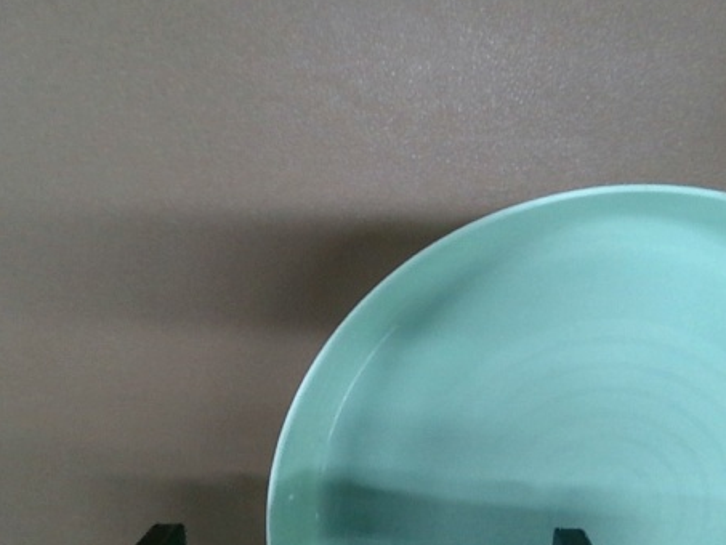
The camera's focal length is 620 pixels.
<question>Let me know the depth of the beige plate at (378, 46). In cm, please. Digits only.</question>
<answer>Not found</answer>
